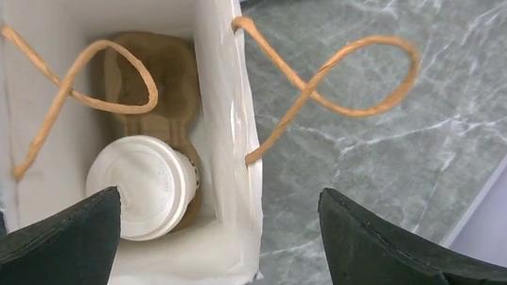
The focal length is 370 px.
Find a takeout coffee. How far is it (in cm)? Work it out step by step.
Location: (143, 187)
Edge pixels: (96, 158), (181, 215)
Apparent span = √((181 - 96)² + (215 - 158)²) = 102 px
Real span ≈ 8.7 cm
Distance from the camera = focal length × real span / apparent span = 370 × 8.7 / 102 = 31.6 cm
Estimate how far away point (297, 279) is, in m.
0.47
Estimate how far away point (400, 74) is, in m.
0.49
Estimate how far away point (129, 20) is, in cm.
35.8
